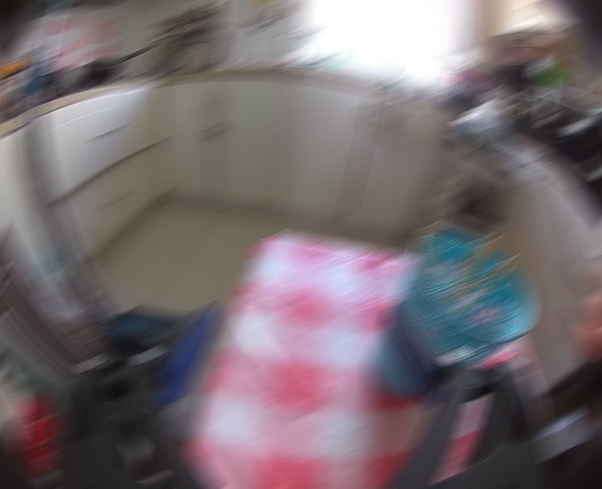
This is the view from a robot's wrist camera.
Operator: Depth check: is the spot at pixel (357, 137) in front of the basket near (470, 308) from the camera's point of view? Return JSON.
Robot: {"value": false}
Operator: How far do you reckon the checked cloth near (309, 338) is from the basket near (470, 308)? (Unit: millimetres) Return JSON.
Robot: {"value_mm": 190}
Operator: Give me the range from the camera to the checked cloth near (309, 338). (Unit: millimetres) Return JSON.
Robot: {"value_mm": 267}
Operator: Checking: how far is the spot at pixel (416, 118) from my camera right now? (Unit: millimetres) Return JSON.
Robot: {"value_mm": 724}
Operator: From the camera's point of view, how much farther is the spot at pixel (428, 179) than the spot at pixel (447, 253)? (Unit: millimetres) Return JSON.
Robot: {"value_mm": 769}
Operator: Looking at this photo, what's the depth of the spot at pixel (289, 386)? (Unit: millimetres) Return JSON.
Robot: {"value_mm": 214}
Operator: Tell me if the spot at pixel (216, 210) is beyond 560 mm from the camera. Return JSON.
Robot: {"value": true}
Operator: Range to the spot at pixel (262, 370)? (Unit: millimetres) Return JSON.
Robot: {"value_mm": 224}
